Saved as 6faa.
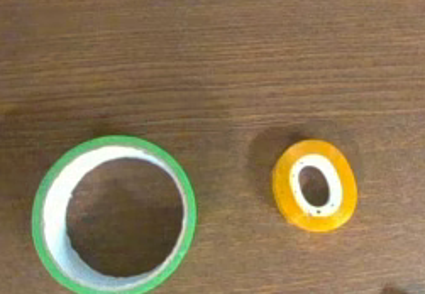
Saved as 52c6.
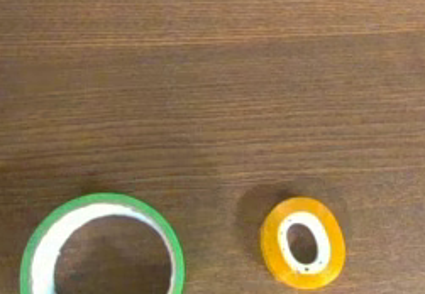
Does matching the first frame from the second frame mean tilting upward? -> no
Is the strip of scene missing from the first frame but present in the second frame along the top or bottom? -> top
